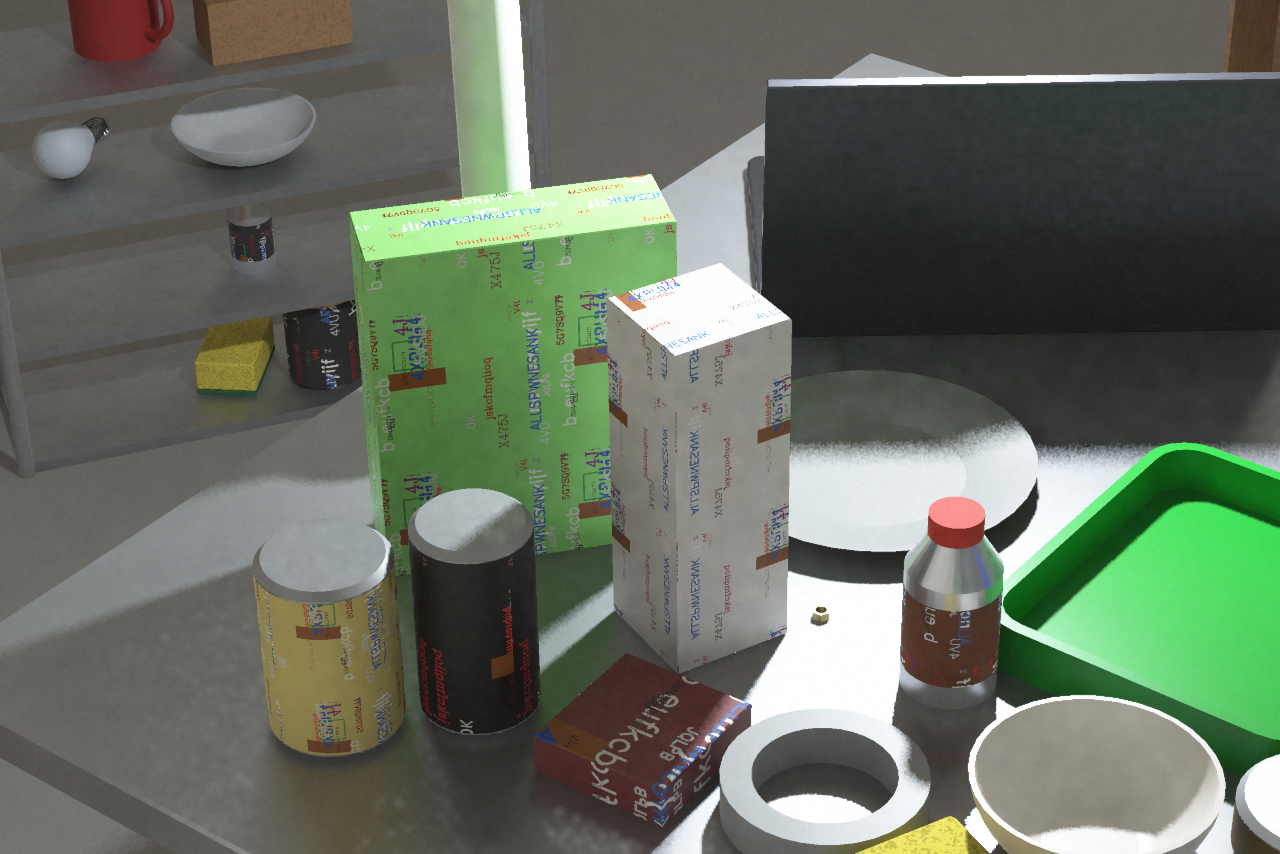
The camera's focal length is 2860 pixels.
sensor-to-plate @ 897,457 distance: 175 centimetres.
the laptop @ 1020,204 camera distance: 179 centimetres.
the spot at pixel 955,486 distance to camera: 172 centimetres.
